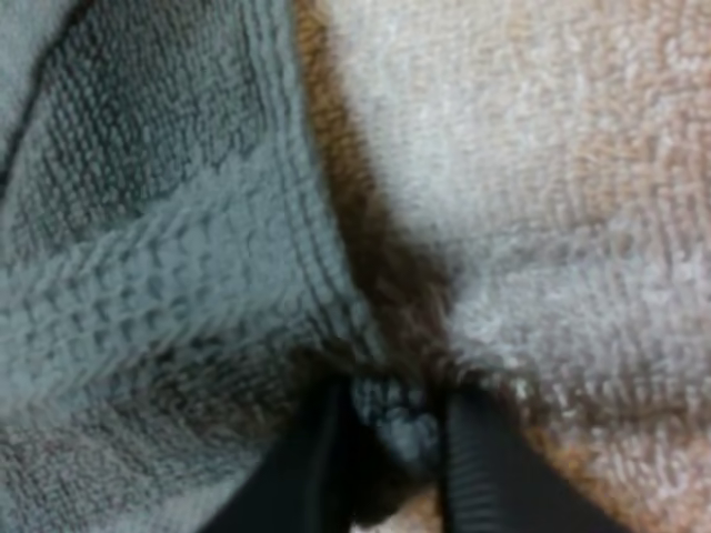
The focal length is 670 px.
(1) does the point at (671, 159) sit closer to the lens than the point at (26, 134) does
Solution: Yes.
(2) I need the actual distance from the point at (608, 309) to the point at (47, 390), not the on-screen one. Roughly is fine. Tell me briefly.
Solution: Looks like 11 cm.
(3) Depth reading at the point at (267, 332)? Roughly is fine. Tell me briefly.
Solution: It's 12 cm away.
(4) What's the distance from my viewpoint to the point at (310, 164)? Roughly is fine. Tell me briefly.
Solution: It's 11 cm away.
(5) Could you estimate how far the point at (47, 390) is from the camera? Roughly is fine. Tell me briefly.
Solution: Maybe 14 cm.
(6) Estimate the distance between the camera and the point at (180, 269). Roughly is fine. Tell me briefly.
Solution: It's about 13 cm away.
